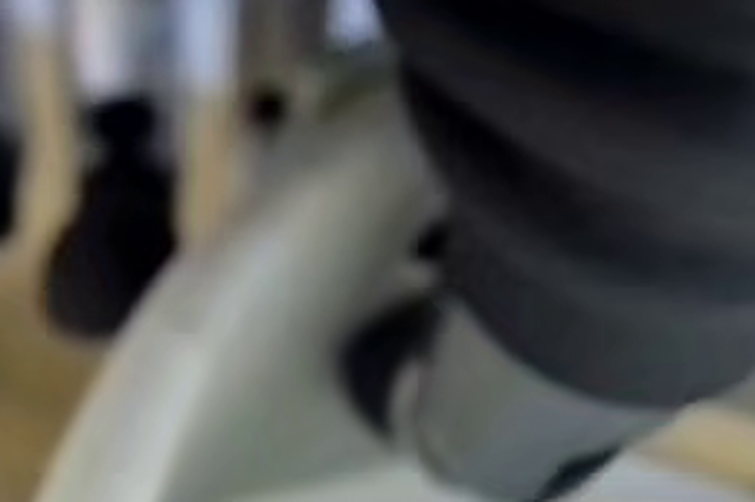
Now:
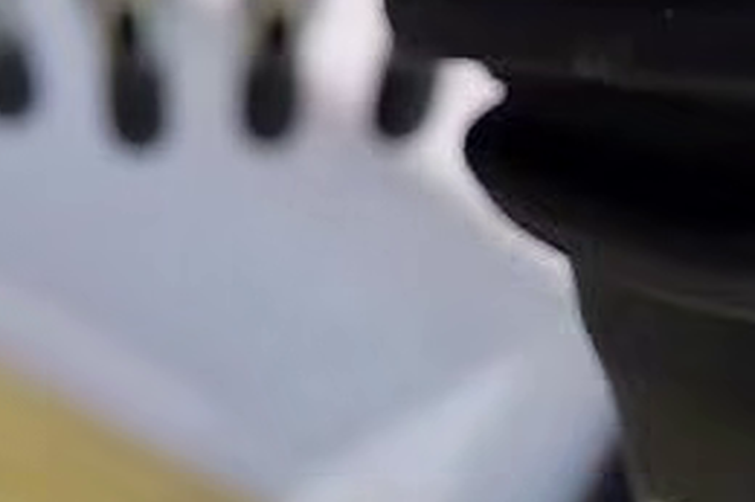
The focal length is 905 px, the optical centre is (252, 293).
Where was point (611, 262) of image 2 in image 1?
on the gripper
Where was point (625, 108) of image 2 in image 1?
on the gripper
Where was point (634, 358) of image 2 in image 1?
on the gripper
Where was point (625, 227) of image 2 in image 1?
on the gripper
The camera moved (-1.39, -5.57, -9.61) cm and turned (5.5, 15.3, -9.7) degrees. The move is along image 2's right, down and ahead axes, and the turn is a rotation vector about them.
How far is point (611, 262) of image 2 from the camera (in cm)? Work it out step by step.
Match in image 1: it moves with the camera, so can't triangulate
Depth: about 7.5 cm
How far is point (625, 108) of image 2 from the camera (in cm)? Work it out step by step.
Match in image 1: it moves with the camera, so can't triangulate
Depth: about 7.2 cm
